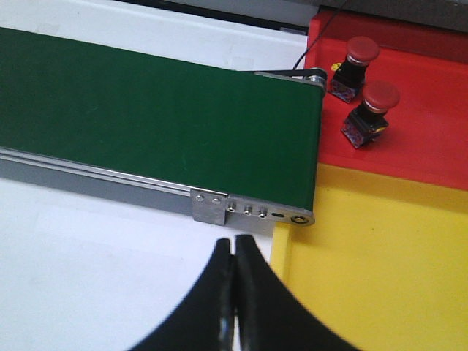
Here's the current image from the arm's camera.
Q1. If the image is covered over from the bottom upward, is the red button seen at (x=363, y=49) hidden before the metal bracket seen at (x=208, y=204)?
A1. no

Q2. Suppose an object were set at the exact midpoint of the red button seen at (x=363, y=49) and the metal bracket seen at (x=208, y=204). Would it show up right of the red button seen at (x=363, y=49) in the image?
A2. no

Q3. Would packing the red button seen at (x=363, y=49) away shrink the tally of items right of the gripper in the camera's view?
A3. yes

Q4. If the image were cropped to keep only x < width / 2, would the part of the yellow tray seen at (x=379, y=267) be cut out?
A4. yes

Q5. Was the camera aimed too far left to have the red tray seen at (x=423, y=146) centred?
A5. yes

